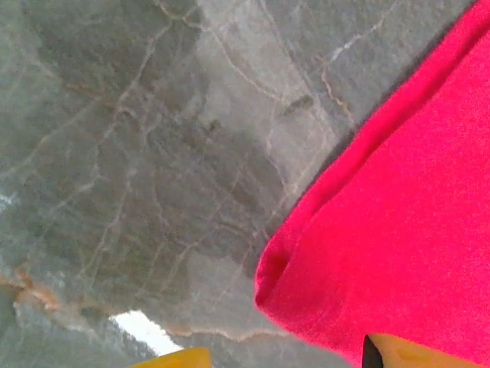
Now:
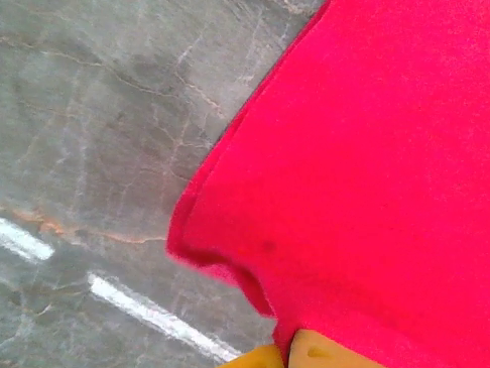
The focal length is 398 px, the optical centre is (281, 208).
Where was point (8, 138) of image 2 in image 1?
out of view
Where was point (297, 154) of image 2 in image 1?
[443, 235]
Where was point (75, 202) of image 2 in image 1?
[92, 260]
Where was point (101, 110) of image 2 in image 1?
[182, 111]
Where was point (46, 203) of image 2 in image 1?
[40, 256]
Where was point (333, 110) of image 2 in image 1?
out of view
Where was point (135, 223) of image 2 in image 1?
[185, 305]
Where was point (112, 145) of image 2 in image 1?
[183, 176]
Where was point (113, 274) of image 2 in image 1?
out of view
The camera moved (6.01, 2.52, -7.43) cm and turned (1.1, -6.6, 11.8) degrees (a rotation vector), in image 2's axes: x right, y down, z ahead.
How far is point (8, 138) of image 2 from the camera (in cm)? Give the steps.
Match in image 1: out of view, so can't triangulate
Depth: about 15.9 cm
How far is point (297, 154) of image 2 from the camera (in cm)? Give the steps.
Match in image 1: (443, 235)
Lens distortion: small
With the camera's turn undone = (443, 235) rotated by (-1.1, 6.6, -11.8) degrees = (502, 204)
Disparity in x = 502 - 297 = 205 px
Pixels from centre = 502 - 281 = 221 px
Depth = (focal length * move right - pixels from centre * move ahead) / disparity = (398 * 6.01 - 221 * (-7.43)) / 205 = (2391.98 - (-1642.03)) / 205 = 4034.01 / 205 = 19.7 cm
